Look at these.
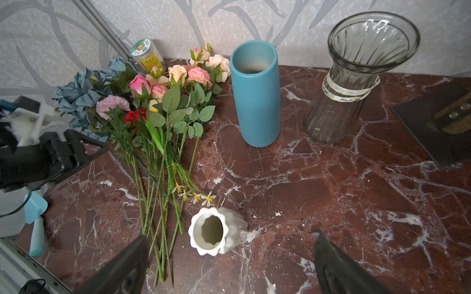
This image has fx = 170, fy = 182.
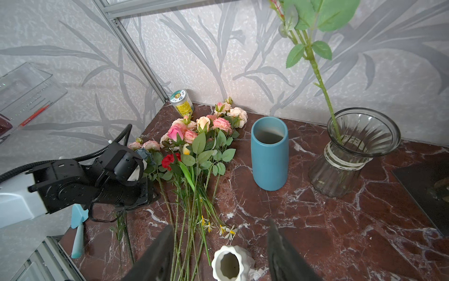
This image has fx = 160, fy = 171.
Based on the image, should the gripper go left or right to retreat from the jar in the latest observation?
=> Left
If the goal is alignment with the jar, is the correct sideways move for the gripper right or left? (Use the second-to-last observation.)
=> Right
